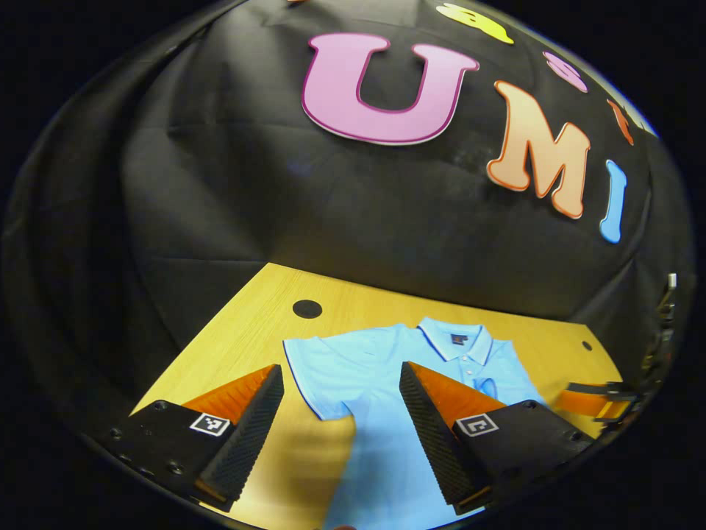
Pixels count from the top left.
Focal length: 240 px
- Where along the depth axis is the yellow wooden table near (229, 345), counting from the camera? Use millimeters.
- 266 mm
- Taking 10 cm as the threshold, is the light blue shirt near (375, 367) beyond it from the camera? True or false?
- true
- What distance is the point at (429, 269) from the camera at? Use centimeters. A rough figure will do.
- 46 cm
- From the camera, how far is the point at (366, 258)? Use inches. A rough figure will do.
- 18 in
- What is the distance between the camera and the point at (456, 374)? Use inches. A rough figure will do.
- 12 in
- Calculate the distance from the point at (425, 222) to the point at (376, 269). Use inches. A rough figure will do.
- 6 in
